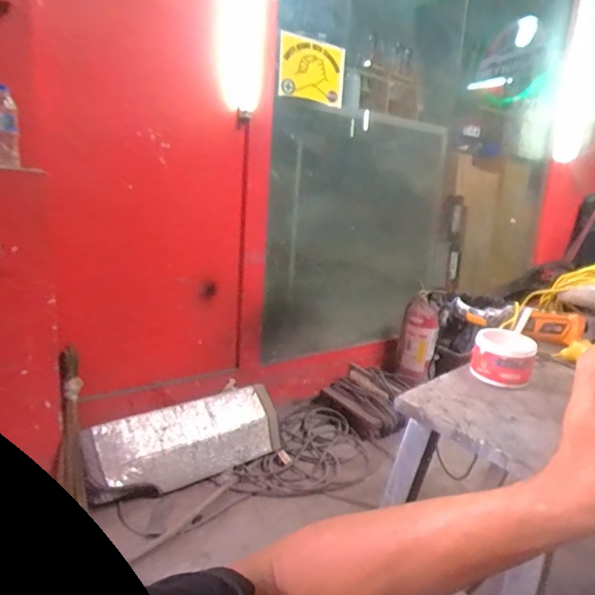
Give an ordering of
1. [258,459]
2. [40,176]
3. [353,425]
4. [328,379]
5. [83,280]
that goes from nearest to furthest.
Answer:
[40,176] → [83,280] → [258,459] → [353,425] → [328,379]

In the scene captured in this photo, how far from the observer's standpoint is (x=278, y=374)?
1.78 metres

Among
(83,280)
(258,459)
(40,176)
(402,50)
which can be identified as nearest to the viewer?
(40,176)

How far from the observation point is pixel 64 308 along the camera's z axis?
1.25m

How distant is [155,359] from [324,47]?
1212 mm

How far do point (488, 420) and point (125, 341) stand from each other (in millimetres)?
1103

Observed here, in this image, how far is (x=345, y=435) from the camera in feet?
5.54

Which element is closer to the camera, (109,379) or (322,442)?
(109,379)

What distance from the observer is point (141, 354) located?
149.1 cm

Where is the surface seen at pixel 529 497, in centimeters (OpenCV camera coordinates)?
(14.0, 12.0, 27.9)

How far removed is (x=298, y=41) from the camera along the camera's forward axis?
4.982ft

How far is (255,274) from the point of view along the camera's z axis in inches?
65.16

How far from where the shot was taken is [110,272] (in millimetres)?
1360

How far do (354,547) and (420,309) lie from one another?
1639mm

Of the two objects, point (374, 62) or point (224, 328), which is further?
point (374, 62)

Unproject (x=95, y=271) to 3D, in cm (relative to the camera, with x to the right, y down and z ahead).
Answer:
(-57.5, -7.4, 132.0)

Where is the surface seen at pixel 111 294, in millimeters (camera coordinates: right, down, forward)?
(-555, -10, 1382)

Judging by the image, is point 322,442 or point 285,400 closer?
point 322,442

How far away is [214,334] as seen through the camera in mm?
1632

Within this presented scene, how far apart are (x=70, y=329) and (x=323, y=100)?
1170 mm

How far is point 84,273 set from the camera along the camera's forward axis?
4.209 ft

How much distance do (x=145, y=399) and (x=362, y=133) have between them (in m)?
1.40

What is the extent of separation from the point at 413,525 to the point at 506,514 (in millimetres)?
69
